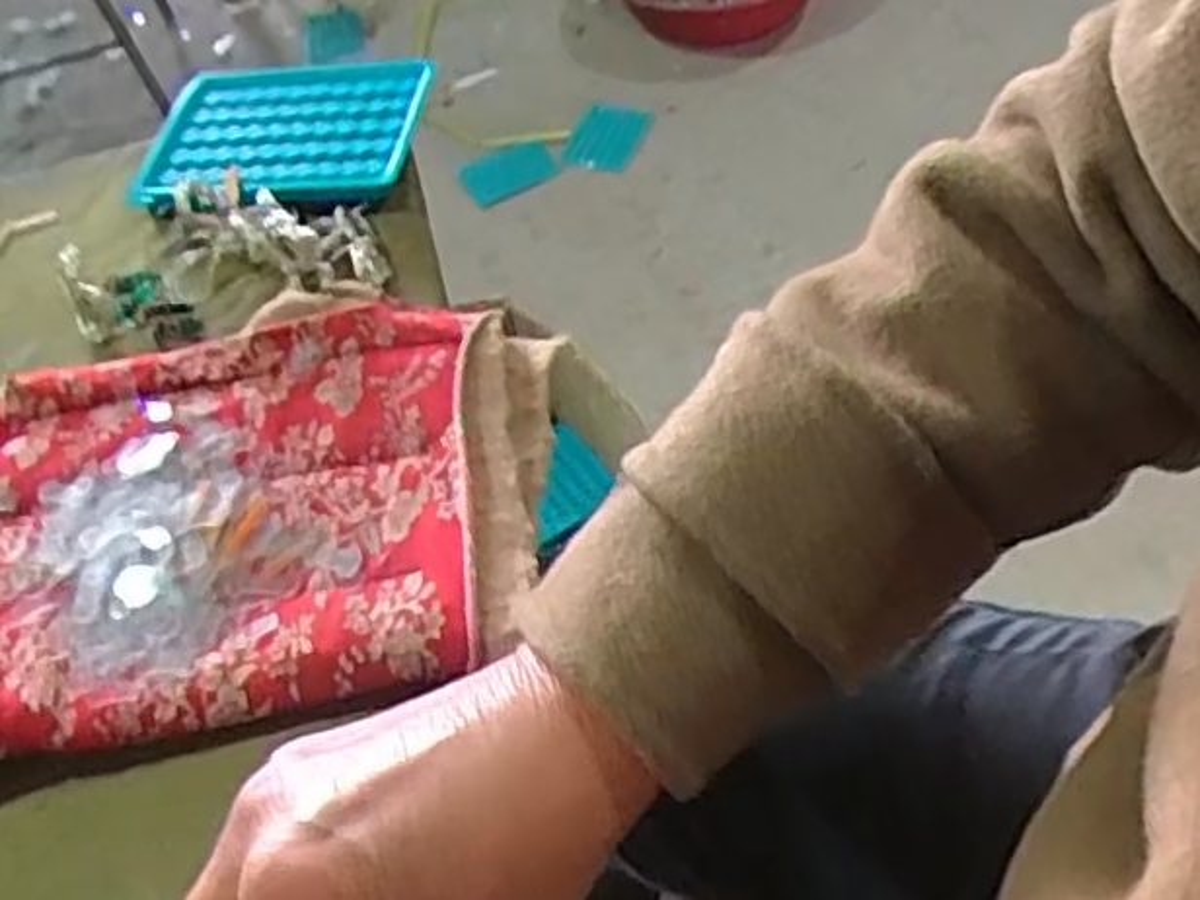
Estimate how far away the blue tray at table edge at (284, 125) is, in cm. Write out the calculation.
Edge pixels: (151, 145), (416, 127)
Physical size ≈ 12.6 cm
Size in pixels = √((416 − 151)² + (145 − 127)²) = 266 px
Focal length ≈ 1240 px
Distance from the camera = focal length × physical size ÷ size in pixels = 1240 × 12.6 ÷ 266 = 58.7 cm
